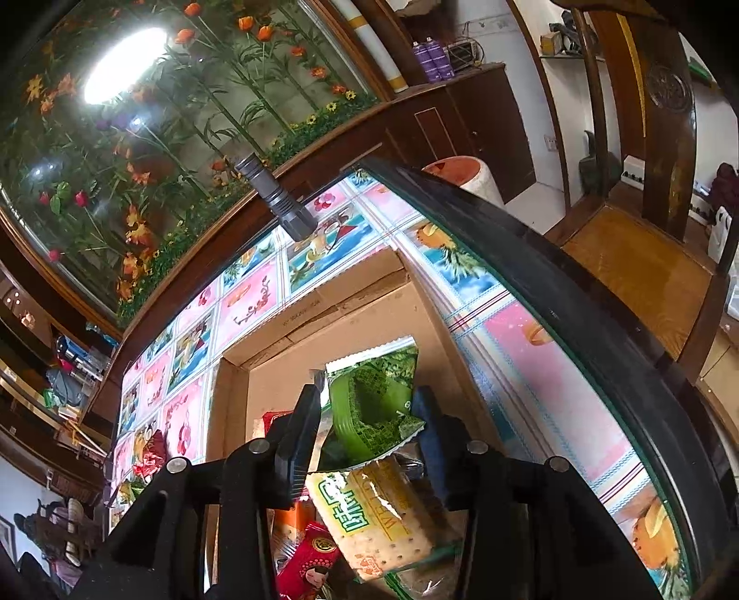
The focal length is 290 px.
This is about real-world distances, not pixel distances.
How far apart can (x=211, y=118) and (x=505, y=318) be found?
1309 mm

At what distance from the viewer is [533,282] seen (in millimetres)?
177

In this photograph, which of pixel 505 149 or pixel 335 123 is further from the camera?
pixel 505 149

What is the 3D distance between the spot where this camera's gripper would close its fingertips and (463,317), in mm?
102

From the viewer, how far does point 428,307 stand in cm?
19.6

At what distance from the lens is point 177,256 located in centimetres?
109.3

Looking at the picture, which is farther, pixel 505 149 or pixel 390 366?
pixel 505 149

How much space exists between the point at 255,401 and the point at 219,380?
4.1 centimetres

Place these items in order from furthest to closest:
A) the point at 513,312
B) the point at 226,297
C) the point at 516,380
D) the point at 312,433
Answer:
the point at 226,297 > the point at 513,312 > the point at 516,380 > the point at 312,433

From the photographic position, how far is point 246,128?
93.6 cm

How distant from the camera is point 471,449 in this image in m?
0.075

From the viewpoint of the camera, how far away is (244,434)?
0.767ft

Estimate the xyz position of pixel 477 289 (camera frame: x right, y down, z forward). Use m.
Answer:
(0.085, -0.022, 0.201)

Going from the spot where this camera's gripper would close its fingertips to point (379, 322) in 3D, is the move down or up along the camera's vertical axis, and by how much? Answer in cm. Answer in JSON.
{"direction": "up", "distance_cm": 3.4}

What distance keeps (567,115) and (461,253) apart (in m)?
1.055

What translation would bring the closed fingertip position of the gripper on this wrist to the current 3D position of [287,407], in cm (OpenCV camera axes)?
(-6.8, 3.9, 9.9)

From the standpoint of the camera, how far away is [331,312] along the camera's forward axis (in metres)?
0.251

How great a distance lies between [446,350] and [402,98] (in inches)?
49.10

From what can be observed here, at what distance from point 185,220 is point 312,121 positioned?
720 millimetres

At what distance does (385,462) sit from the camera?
12.2cm

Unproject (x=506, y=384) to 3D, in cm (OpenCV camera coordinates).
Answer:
(8.4, 3.9, 15.1)

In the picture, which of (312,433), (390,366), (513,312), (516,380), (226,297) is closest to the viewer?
(312,433)

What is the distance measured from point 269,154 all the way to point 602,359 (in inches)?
50.63

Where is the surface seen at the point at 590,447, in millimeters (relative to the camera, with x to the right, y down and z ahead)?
(119, 68, 102)

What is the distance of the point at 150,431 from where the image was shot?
1.138 ft

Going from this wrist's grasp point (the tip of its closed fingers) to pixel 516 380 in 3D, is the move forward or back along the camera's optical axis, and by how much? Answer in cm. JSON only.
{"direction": "forward", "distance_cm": 1.9}

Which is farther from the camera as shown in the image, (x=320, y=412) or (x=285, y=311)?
(x=285, y=311)
